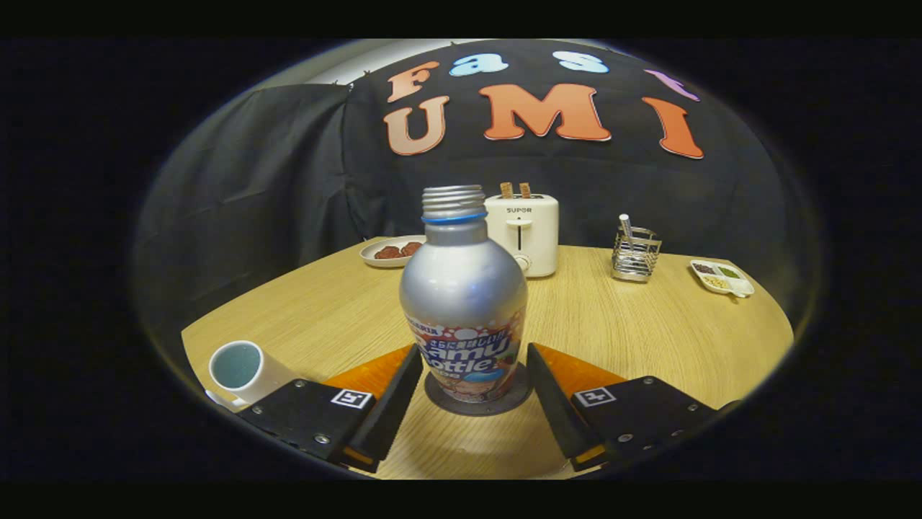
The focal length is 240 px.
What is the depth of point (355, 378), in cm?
9.6
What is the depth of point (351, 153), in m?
0.766
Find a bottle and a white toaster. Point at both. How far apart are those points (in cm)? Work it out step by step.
Bottle: pixel (462, 282), depth ≈ 10.1 cm
White toaster: pixel (523, 218), depth ≈ 36.7 cm
Offset in the image plane ≈ 13.6 cm
Depth offset = 36.7 − 10.1 = 26.6 cm
Distance = √(offset in the image plane² + depth offset²) = √(13.6² + 26.6²) = 29.9 cm
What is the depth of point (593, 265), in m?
0.428
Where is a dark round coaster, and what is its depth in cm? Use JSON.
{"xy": [510, 401], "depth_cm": 15.2}
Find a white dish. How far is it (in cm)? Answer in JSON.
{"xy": [372, 260], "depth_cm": 49.3}
